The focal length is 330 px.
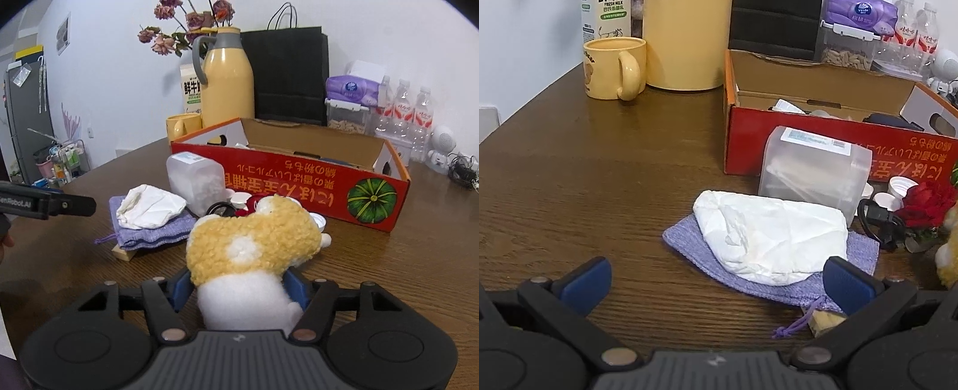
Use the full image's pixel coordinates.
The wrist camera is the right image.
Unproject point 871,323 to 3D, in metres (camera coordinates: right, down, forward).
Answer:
(0.038, 0.032, 0.072)

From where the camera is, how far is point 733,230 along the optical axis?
22.8cm

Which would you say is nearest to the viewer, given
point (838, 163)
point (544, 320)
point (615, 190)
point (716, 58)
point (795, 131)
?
point (544, 320)

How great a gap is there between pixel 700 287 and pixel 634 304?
0.147 feet

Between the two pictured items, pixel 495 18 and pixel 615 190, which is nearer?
pixel 615 190

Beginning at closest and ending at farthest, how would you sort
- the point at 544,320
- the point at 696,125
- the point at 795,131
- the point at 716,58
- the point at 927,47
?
1. the point at 544,320
2. the point at 795,131
3. the point at 696,125
4. the point at 716,58
5. the point at 927,47

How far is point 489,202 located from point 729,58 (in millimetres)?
327

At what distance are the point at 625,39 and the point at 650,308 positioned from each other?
43.5 centimetres

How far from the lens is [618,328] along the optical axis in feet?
0.596

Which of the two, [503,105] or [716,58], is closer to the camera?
[716,58]

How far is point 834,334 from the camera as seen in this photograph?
0.227 feet

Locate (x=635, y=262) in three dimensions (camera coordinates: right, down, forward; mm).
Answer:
(-58, 48, 225)

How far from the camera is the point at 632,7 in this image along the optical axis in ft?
1.700

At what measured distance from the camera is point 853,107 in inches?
19.73

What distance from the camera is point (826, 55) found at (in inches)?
22.47

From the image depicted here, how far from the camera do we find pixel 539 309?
0.075 m

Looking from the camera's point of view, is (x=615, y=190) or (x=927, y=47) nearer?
(x=615, y=190)

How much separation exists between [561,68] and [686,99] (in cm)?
46.3

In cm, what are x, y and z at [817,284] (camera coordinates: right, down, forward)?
(6.3, 5.7, 20.0)

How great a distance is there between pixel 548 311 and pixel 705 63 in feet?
1.501

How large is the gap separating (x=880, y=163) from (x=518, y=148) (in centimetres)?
39.3

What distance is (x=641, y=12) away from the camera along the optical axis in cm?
52.3

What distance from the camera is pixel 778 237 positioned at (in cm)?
22.7
